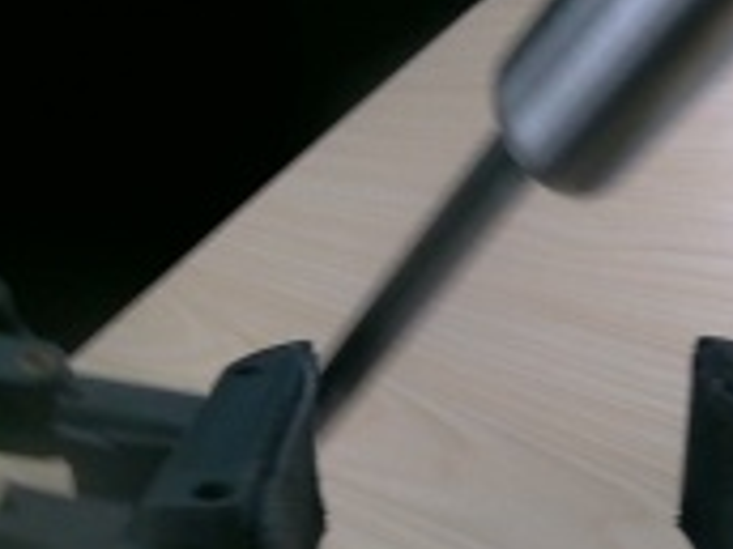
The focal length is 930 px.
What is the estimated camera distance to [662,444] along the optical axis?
0.926ft

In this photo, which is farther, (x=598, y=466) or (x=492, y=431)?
(x=492, y=431)

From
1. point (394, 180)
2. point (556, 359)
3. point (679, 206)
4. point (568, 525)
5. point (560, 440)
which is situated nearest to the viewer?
point (568, 525)

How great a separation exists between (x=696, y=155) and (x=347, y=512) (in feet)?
0.708

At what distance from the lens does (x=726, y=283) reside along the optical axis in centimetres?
32.7

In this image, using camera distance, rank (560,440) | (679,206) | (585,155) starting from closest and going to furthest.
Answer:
(585,155)
(560,440)
(679,206)

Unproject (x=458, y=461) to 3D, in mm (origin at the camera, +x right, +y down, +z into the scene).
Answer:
(32, 66, 320)

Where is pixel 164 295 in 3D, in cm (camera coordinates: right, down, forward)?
(-11.5, 1.3, 54.2)

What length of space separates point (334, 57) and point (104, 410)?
4.897 feet

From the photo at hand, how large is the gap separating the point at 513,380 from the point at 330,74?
1315 mm

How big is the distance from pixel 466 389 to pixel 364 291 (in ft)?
0.351

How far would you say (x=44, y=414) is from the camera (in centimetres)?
16.3

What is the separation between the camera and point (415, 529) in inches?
11.96

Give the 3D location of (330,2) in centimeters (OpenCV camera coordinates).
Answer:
(-5.6, -44.3, 156.6)

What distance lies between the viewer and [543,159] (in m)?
0.088

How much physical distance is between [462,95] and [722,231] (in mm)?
243

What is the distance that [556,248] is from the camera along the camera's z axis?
39.5 cm

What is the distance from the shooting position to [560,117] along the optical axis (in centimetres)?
8.6

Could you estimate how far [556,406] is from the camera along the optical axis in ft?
1.045

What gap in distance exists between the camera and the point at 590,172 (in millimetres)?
88

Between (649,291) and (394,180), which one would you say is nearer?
(649,291)

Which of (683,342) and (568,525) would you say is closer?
(568,525)
